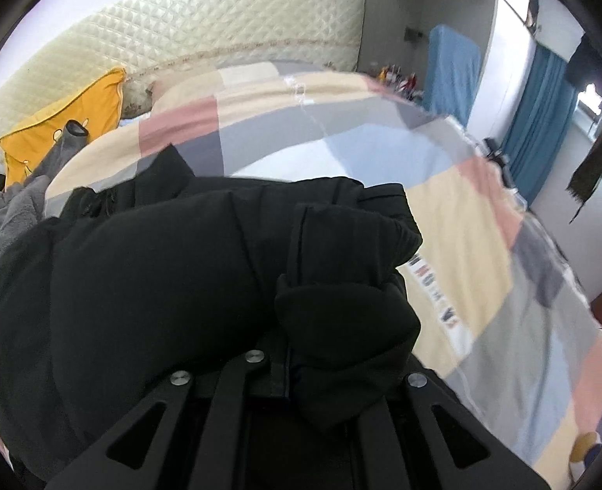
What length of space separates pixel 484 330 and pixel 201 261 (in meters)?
0.287

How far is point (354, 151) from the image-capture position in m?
0.384

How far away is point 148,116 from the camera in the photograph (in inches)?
15.81

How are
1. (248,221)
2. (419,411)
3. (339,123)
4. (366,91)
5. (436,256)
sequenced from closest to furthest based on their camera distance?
(419,411), (248,221), (436,256), (339,123), (366,91)

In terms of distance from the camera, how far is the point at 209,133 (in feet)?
1.382

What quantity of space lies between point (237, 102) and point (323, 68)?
0.397m

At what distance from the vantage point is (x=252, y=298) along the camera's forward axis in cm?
9.6

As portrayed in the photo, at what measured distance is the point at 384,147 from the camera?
40.2cm

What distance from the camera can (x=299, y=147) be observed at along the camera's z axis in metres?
0.382

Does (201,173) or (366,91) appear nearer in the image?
(201,173)

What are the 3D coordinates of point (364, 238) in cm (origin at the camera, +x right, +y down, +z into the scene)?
(2.2, -0.2, 8.3)

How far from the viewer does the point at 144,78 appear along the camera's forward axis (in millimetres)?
551

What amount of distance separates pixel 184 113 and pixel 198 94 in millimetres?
111

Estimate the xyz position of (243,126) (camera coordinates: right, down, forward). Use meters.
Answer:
(-0.112, -0.234, 0.425)

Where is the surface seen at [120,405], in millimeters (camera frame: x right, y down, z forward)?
(-80, 71, 65)

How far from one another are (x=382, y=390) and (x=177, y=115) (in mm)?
566

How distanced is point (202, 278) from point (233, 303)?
1.7 centimetres

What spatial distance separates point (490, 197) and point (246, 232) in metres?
0.456

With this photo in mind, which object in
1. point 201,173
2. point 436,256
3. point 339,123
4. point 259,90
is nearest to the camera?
point 436,256

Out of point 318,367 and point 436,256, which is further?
point 436,256

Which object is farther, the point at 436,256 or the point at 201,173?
the point at 201,173

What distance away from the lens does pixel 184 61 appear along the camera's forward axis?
58.1 centimetres

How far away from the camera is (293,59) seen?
0.734 m
